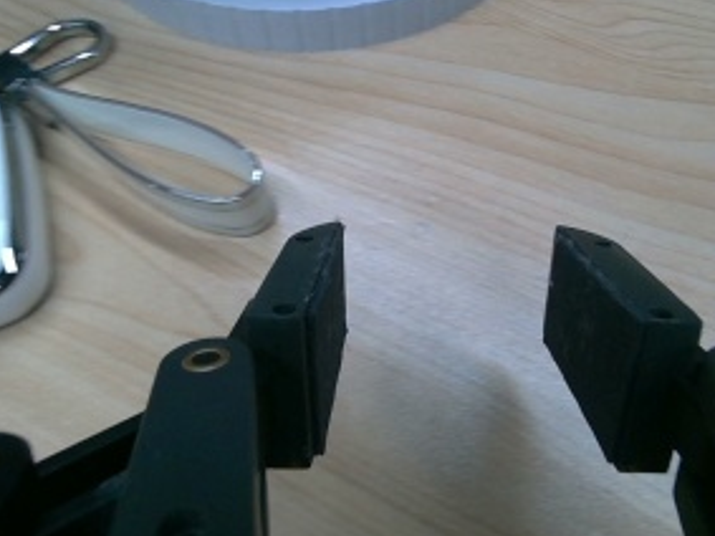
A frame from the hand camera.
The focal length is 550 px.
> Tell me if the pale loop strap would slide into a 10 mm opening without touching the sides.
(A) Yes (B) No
(B) No
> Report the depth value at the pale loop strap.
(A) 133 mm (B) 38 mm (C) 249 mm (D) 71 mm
(A) 133 mm
